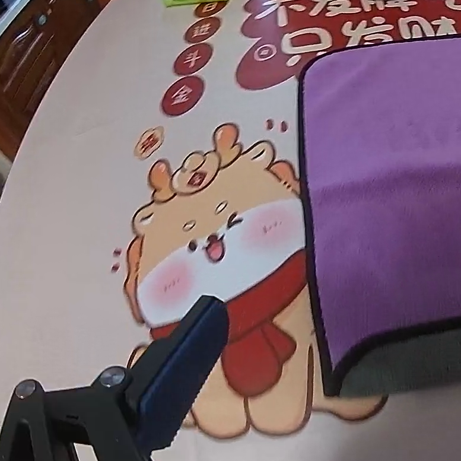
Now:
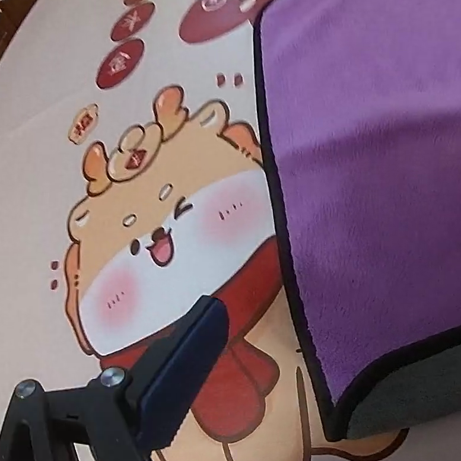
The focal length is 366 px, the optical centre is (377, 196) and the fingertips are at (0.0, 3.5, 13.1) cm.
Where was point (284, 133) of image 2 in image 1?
[316, 174]
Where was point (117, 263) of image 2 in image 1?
[176, 256]
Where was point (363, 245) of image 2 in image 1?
[369, 260]
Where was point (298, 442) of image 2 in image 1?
[302, 401]
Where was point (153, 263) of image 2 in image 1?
[207, 259]
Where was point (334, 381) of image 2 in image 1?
[336, 354]
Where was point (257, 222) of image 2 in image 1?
[292, 237]
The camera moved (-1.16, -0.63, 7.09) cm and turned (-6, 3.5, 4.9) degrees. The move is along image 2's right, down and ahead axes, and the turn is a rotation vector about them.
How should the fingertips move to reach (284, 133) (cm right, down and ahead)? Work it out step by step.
In image 1: (316, 174)
Lens distortion: small
Without the rotation = (316, 174) rotated by (6, -3.5, -4.9) degrees = (289, 141)
Disparity in y = 141 - 133 = 8 px, too small to triangulate
Estimated depth ≈ 21.6 cm
Right of the camera ≈ -5.7 cm
Down from the camera ≈ -3.8 cm
From the fingertips = (right, down, depth) - fingertips = (-5.7, -3.8, 21.6) - (0.0, 3.5, 13.1) = (-5.7, -7.3, 8.5) cm
Would closing now pinch that exact spot? no
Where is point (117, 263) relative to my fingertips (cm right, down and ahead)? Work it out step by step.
In image 1: (176, 256)
Lens distortion: too large to triangulate
Estimated depth ≈ 18.5 cm
Right of the camera ≈ -16.4 cm
Down from the camera ≈ 4.2 cm
From the fingertips = (right, down, depth) - fingertips = (-16.4, 4.2, 18.5) - (0.0, 3.5, 13.1) = (-16.4, 0.7, 5.4) cm
Would closing now pinch that exact spot? no
